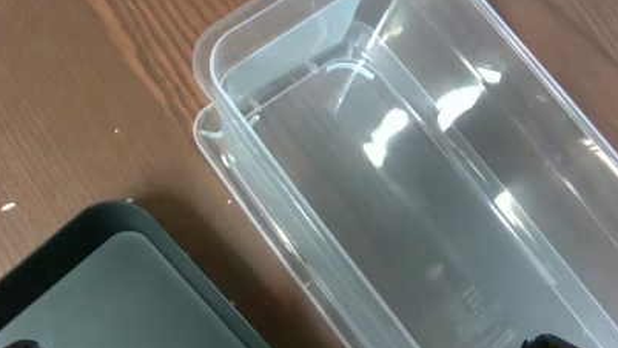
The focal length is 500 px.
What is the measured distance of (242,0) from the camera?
0.339 metres

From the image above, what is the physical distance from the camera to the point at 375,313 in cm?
22.1

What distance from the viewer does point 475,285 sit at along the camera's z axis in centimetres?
31.2

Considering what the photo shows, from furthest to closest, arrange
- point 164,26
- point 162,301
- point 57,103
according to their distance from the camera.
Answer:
point 164,26 > point 57,103 > point 162,301

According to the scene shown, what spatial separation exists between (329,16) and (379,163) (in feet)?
0.318

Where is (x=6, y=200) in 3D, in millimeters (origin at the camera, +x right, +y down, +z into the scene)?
(-173, 15, 275)

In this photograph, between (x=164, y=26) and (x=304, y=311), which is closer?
(x=304, y=311)

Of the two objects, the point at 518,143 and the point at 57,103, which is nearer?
the point at 57,103

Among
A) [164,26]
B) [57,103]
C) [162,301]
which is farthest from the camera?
[164,26]

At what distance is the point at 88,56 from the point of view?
1.009ft

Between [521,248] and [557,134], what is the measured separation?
3.21 inches

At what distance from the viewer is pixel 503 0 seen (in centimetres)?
37.9

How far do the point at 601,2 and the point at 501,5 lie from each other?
0.085 meters

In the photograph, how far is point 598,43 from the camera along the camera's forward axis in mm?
385

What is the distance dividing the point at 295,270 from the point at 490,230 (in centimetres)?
13.0

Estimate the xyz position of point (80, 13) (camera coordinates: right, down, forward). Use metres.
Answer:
(-0.147, -0.103, 0.315)

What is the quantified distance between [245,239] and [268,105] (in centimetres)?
8.7

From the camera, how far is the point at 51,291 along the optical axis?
0.265m

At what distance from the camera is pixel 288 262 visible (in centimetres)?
29.3

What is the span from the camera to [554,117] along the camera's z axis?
341mm

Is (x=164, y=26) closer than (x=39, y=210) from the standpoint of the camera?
No

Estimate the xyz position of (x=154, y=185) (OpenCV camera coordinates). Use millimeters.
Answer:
(-92, 7, 293)

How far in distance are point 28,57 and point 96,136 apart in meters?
0.067
